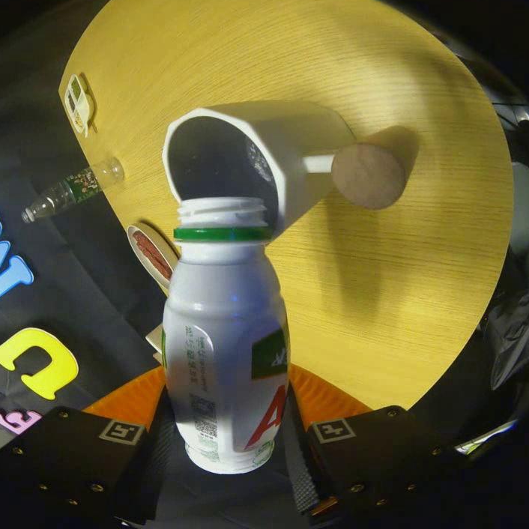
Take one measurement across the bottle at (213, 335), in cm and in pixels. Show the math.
True size ≈ 5.0 cm
Opposite edges: (162, 335), (288, 335)
Apparent size = 288 - 162 = 126 px
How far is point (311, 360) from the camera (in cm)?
47.7
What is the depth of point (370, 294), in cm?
27.5
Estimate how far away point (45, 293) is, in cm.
61.7
